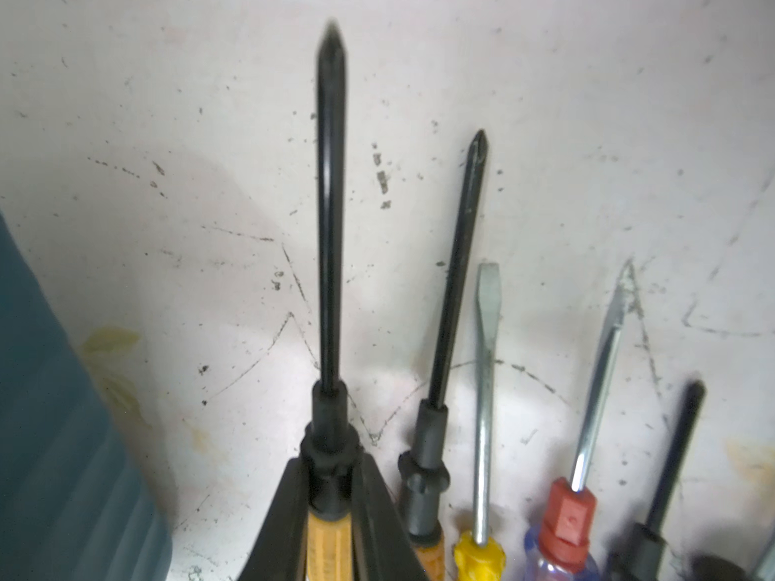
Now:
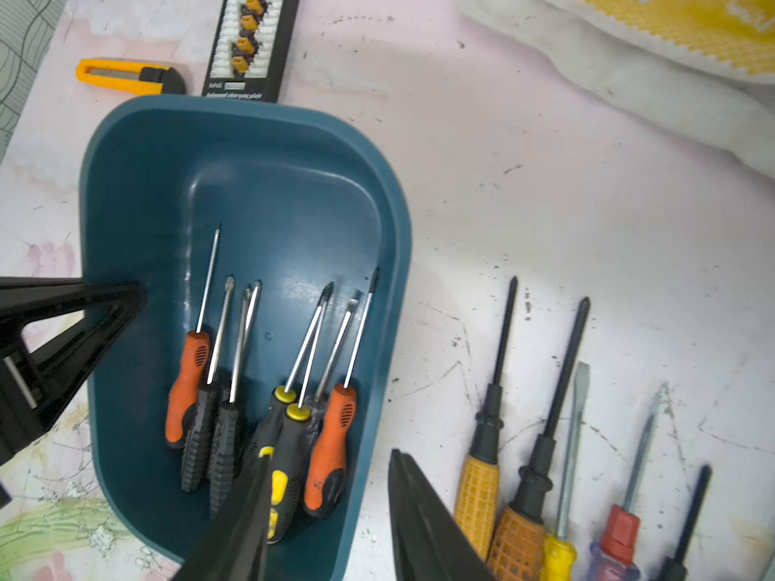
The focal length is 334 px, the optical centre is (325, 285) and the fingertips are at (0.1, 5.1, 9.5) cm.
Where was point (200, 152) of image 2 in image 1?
out of view
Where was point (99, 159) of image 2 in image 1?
out of view
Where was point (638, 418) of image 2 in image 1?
[587, 331]
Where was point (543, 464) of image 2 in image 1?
[431, 453]
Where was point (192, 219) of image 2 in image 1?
out of view
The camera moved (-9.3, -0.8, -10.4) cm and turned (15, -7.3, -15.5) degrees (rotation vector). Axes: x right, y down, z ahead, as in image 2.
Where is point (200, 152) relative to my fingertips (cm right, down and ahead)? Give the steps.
Same point in image 1: out of view, so can't triangulate
Depth ≈ 20.5 cm
Right of the camera ≈ -7.7 cm
Down from the camera ≈ -7.6 cm
From the fingertips = (right, down, depth) − fingertips = (-7.7, -7.6, 20.5) − (0.1, 5.1, 9.5) = (-7.8, -12.7, 11.0) cm
Is that point where the fingertips would close? no
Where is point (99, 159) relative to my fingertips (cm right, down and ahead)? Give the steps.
Same point in image 1: out of view, so can't triangulate
Depth ≈ 16.7 cm
Right of the camera ≈ -11.4 cm
Down from the camera ≈ -5.9 cm
From the fingertips = (right, down, depth) − fingertips = (-11.4, -5.9, 16.7) − (0.1, 5.1, 9.5) = (-11.5, -11.0, 7.2) cm
Is that point where the fingertips would close? no
